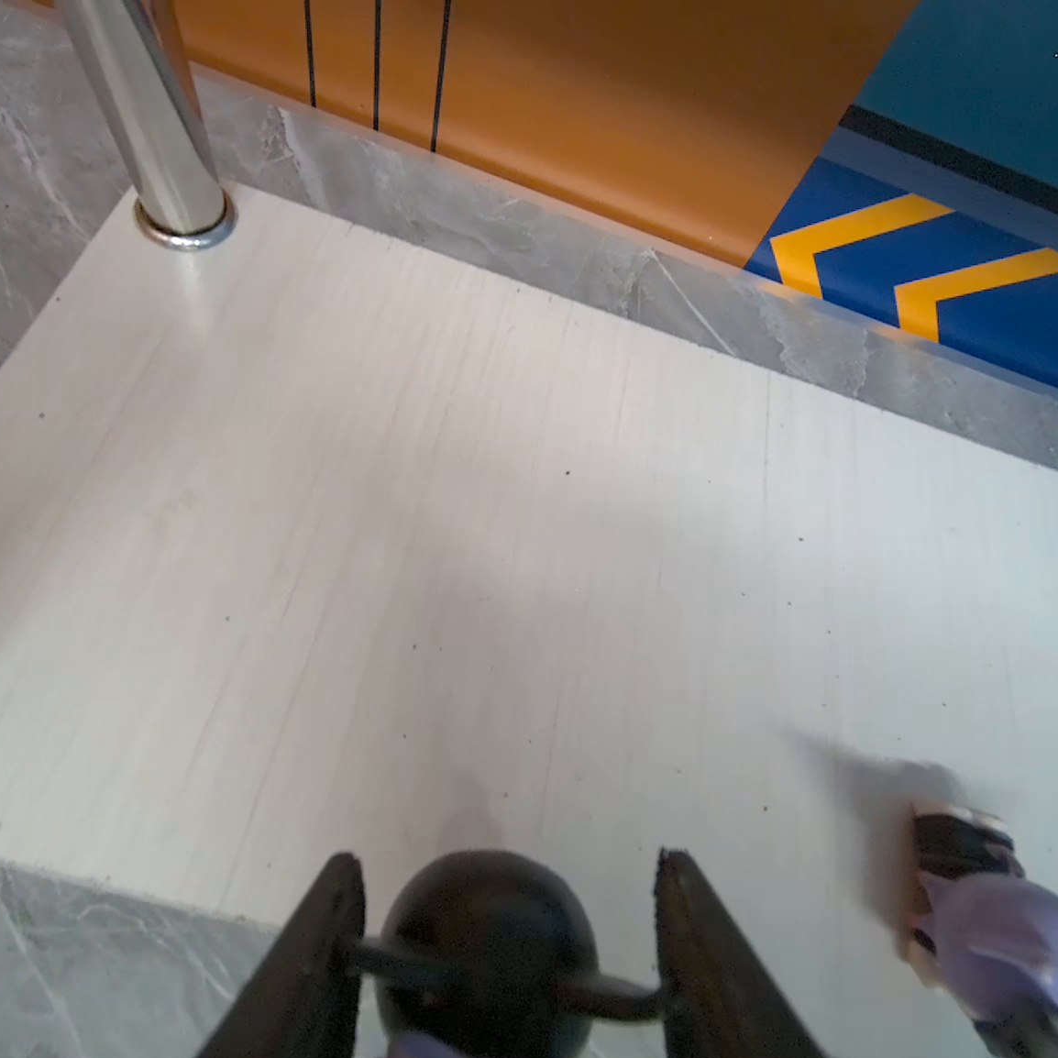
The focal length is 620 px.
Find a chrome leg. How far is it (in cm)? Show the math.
Pixel: (160, 139)
Endpoints: (111, 131), (196, 101)
Size in pixels = sqrt((196 - 111)**2 + (131 - 101)**2) = 90 px
True size ~ 2.4 cm
Distance from the camera = focal length * true size / size in pixels = 620 * 2.4 / 90 = 16.5 cm
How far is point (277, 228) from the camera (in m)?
0.21
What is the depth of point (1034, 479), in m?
0.24
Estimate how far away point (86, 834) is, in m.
0.14
